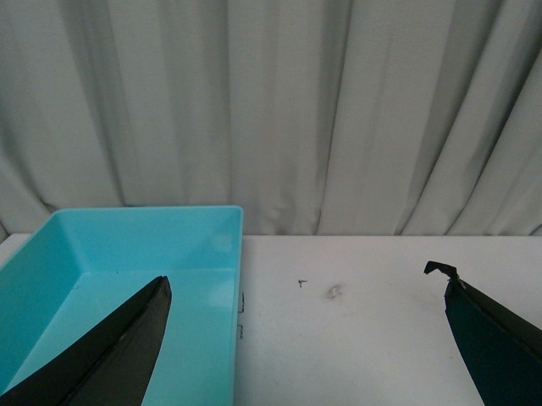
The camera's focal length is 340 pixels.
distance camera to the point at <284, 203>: 0.510 m.
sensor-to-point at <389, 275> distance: 0.488 m.
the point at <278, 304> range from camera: 0.434 m.
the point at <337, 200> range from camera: 0.508 m.
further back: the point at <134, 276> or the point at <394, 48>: The point at <134, 276>.
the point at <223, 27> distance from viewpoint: 0.372 m.
